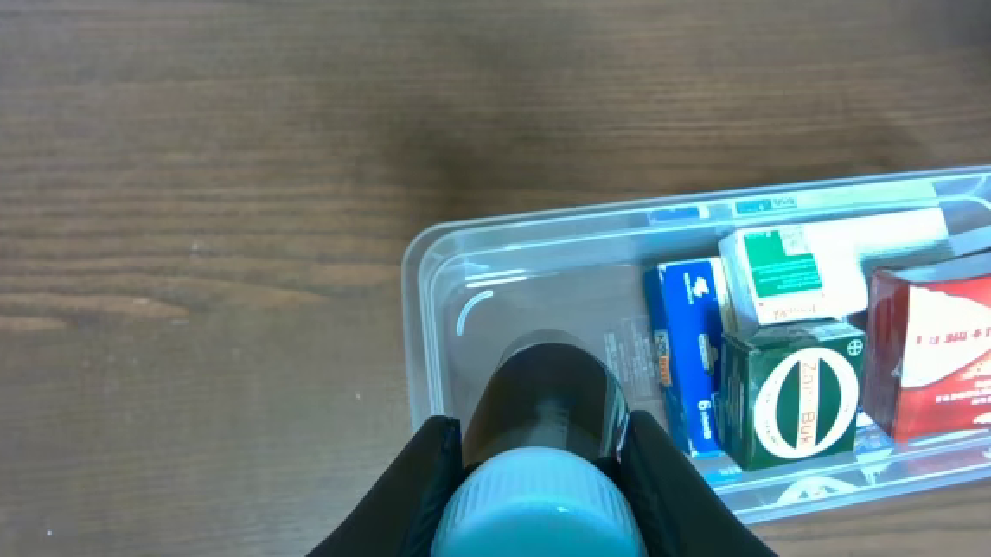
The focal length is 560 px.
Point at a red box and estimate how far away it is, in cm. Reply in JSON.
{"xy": [960, 350], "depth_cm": 25.7}
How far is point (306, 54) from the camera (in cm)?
34.6
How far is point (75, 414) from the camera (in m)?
0.286
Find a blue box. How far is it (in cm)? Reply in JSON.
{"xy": [685, 358], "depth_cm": 29.4}
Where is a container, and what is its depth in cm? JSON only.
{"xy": [469, 288], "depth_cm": 32.2}
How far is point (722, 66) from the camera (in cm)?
37.5
